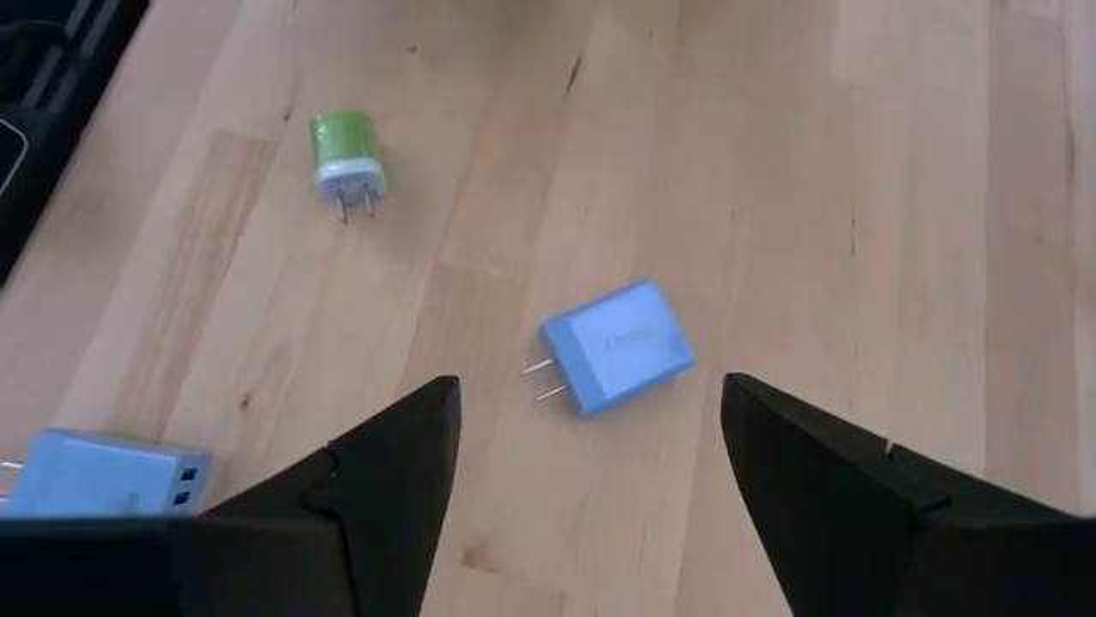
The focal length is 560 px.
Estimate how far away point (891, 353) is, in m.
0.28
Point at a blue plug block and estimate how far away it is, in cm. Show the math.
Position in the image: (613, 341)
Endpoints: (562, 371), (675, 318)
Apparent span = sqrt((675 - 562)^2 + (371 - 318)^2) = 125 px
True span: about 5.5 cm
Distance from the camera = focal length * true span / apparent span = 560 * 5.5 / 125 = 24.6 cm
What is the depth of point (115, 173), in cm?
26.7
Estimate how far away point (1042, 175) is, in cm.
30.9
